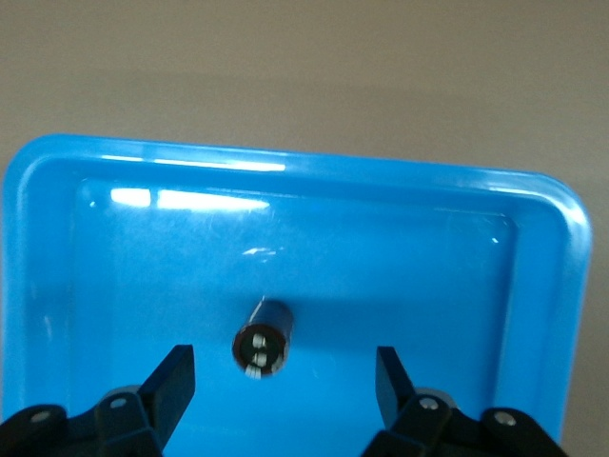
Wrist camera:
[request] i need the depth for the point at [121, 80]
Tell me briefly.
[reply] Roughly 23.0 centimeters from the viewpoint.
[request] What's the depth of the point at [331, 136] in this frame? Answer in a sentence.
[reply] That's 22.8 centimeters.
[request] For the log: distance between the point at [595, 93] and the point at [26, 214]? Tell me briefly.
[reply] About 34.3 centimeters.
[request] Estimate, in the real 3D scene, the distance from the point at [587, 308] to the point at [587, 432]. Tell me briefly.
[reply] Roughly 8.2 centimeters in a straight line.
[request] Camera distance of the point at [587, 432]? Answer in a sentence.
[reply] The camera is 23.9 centimeters from the point at [587, 432].
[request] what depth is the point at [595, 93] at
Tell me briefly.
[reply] 22.0 centimeters or so.
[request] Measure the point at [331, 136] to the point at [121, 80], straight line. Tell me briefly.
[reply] roughly 13.7 centimeters
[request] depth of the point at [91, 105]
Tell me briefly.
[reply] Around 23.2 centimeters.
